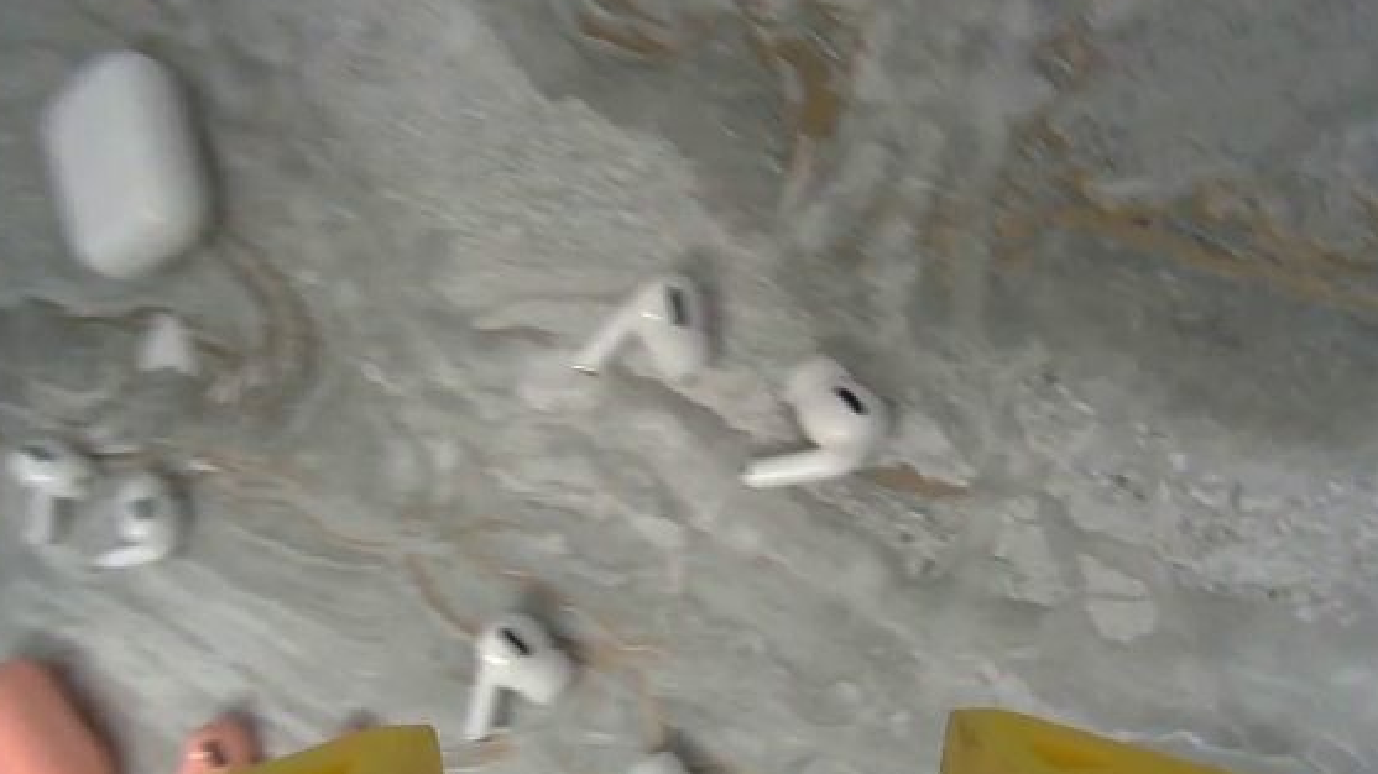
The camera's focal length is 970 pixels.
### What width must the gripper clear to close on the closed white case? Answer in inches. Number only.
1.9

